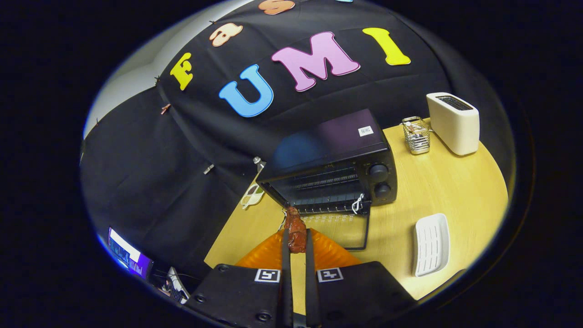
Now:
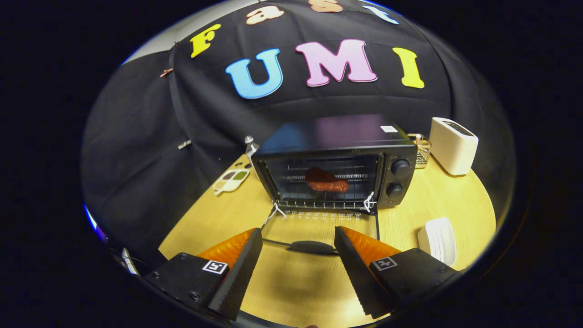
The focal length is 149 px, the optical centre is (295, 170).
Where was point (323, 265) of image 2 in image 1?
hidden
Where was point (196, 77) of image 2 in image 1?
[196, 108]
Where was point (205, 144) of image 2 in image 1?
[226, 164]
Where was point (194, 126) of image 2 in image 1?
[212, 151]
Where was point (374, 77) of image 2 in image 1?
[357, 66]
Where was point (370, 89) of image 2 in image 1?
[358, 78]
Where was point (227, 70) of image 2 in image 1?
[221, 95]
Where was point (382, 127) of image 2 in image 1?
[360, 130]
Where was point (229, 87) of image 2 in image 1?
[229, 111]
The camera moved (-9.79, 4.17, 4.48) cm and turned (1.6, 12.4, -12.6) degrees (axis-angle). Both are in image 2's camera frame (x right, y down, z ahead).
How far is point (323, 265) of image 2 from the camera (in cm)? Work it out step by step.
In image 1: hidden, so can't triangulate
Estimated depth ≈ 23.4 cm
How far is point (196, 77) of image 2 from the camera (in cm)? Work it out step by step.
In image 1: (196, 108)
Lens distortion: too large to triangulate
Estimated depth ≈ 61.3 cm
